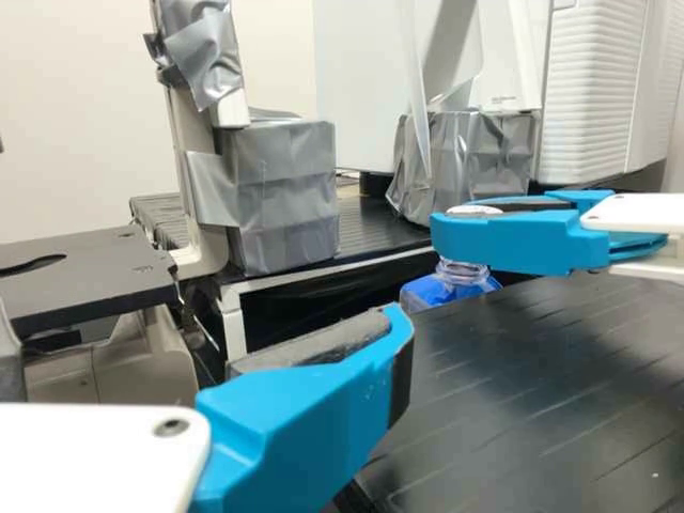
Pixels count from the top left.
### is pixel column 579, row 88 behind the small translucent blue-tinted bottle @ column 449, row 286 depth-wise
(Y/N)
Y

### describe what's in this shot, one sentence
Two blue gripper fingers on white arms reach over a black grooved surface, with a clear and blue bottle between them and grey-taped blocks and white equipment behind.

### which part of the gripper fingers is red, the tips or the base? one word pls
Neither, they're blue.

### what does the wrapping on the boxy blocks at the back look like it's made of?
Silver-grey duct tape

